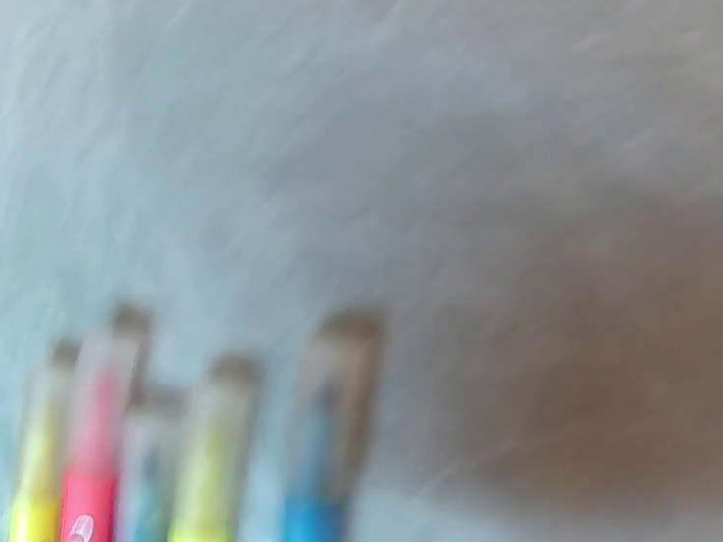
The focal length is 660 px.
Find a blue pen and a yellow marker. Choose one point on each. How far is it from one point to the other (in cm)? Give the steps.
Blue pen: pixel (337, 379), depth ≈ 15.5 cm
Yellow marker: pixel (224, 399), depth ≈ 15.5 cm
Difference in the image plane ≈ 2.9 cm
Depth difference = 15.5 − 15.5 = 0.0 cm
Distance = √(difference in the image plane² + depth difference²) = √(2.9² + 0.0²) = 2.9 cm
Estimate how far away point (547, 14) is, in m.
0.151
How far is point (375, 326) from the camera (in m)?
0.154
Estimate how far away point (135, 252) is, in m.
0.154
